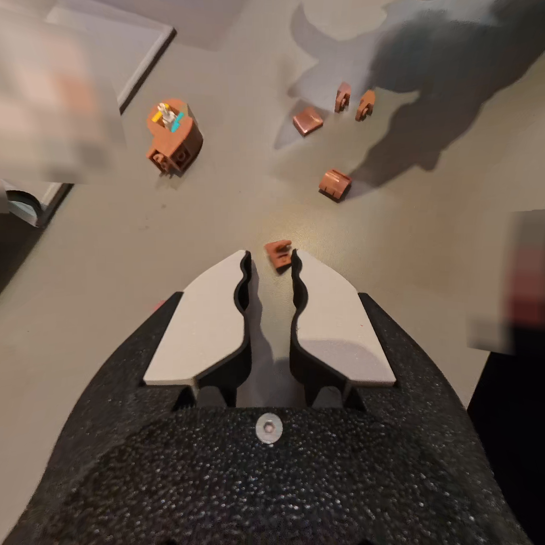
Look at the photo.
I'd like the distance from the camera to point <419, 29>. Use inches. About 6.6 in.
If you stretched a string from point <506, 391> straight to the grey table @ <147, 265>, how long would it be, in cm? About 22.8 cm.
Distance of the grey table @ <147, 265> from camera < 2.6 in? No.
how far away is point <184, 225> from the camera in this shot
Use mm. About 162 mm.
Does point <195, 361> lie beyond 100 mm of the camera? No.
